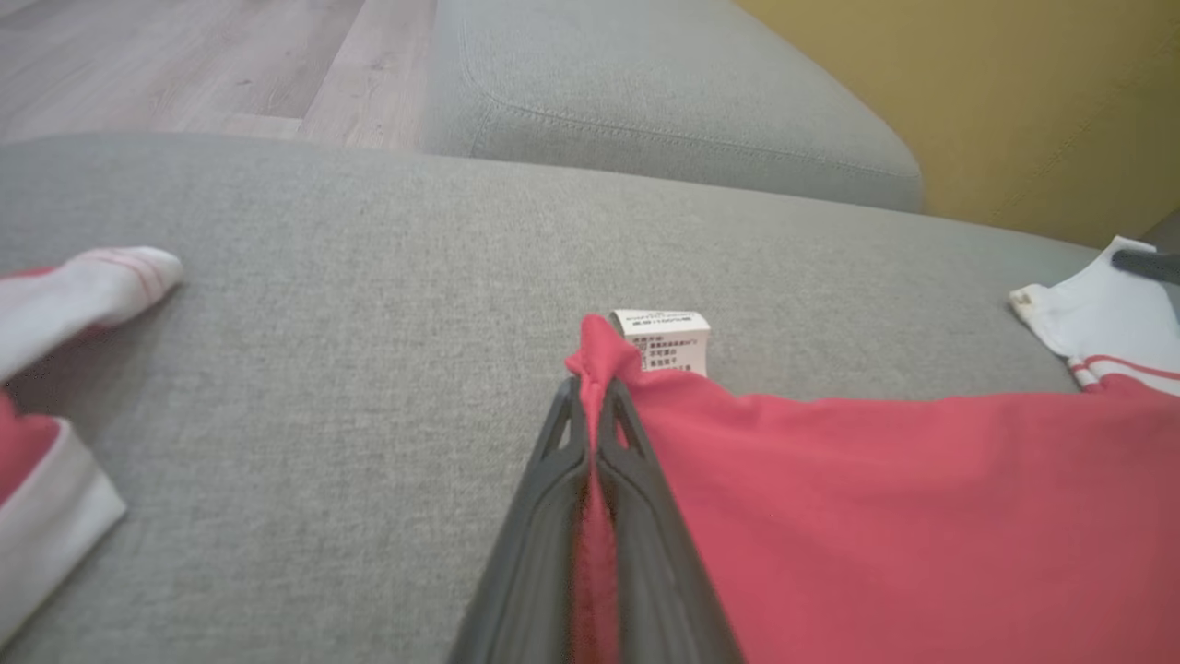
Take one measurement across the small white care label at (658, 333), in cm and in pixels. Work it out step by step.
Actual size ≈ 1.9 cm
Opposite edges: (657, 368), (660, 310)
Size in pixels = sqrt((660 - 657)^2 + (368 - 310)^2) = 58 px
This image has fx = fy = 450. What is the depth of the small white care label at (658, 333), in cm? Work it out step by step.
Distance = focal length * actual size / size in pixels = 450 * 1.9 / 58 = 14.7 cm
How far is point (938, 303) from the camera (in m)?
0.22
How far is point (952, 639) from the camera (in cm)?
10.5
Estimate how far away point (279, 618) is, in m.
0.09
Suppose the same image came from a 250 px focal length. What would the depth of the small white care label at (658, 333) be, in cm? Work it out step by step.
Distance = focal length * actual size / size in pixels = 250 * 1.9 / 58 = 8.2 cm
